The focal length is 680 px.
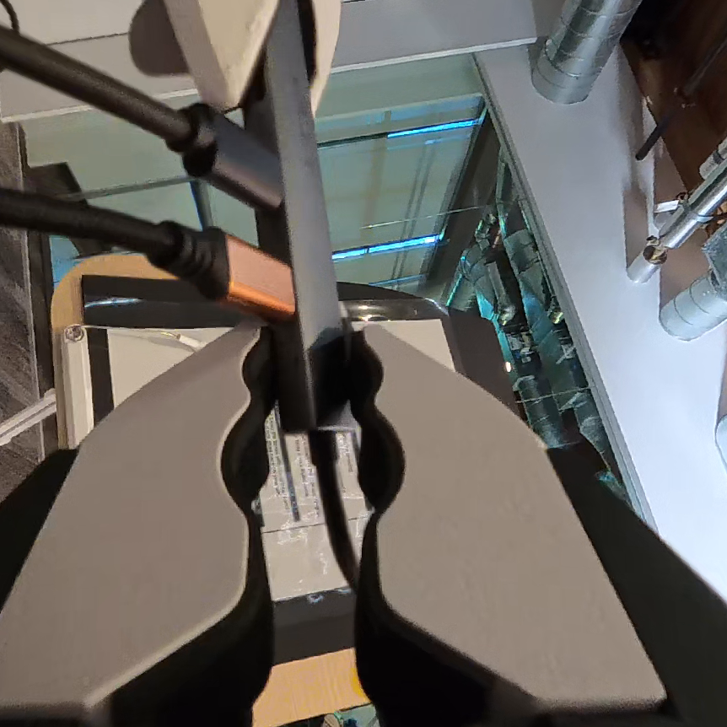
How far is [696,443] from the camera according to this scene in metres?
2.962

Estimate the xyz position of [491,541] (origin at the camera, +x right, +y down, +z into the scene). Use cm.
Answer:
(1.5, 2.1, 8.1)

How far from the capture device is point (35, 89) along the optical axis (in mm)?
3185

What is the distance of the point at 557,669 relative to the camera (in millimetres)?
67

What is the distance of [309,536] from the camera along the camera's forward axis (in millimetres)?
478

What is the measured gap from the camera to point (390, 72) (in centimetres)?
368.8

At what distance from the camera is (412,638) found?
7.0 centimetres

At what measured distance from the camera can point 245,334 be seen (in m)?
0.122

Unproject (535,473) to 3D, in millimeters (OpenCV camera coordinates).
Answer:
(22, 15, 92)

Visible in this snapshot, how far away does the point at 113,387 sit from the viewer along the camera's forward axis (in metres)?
0.459

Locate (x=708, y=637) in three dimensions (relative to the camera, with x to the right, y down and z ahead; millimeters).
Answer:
(35, 28, 72)

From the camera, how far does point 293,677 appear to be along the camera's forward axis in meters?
0.437
